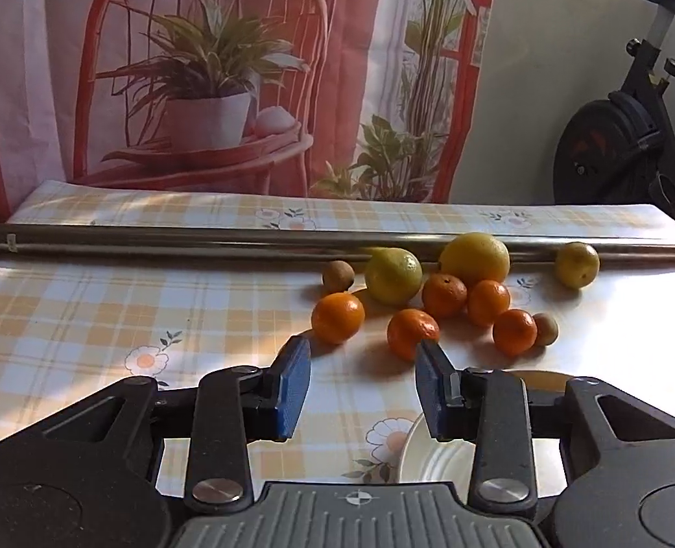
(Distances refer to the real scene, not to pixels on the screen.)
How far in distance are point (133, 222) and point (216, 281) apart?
0.457 feet

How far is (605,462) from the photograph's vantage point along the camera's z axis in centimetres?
6.4

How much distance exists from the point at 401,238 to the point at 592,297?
8.02 inches

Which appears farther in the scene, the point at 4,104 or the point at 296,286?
the point at 4,104

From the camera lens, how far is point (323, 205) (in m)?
0.554

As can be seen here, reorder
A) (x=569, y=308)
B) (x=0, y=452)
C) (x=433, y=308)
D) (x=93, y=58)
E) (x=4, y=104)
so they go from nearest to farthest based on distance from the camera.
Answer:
(x=0, y=452), (x=433, y=308), (x=569, y=308), (x=4, y=104), (x=93, y=58)

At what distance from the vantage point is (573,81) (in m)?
1.442

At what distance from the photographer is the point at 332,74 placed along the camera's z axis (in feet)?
2.626

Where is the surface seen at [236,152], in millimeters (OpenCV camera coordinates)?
(-159, -189, 736)

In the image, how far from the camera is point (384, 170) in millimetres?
1020

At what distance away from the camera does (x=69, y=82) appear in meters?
0.512

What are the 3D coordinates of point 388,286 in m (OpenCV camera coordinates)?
(0.041, 0.011, 0.388)

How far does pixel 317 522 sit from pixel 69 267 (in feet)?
1.346

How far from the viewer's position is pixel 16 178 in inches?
20.35

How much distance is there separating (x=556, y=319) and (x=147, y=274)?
0.365 m

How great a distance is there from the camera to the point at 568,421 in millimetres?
87

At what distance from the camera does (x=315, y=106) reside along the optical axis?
81.0 centimetres

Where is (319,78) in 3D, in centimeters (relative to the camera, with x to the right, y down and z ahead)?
(-3.2, -33.3, 78.7)

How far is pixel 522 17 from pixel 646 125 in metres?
0.547

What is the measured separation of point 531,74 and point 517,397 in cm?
161.3

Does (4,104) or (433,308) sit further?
(4,104)

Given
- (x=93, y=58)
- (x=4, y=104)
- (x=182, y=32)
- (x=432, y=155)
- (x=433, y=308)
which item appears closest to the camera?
(x=433, y=308)
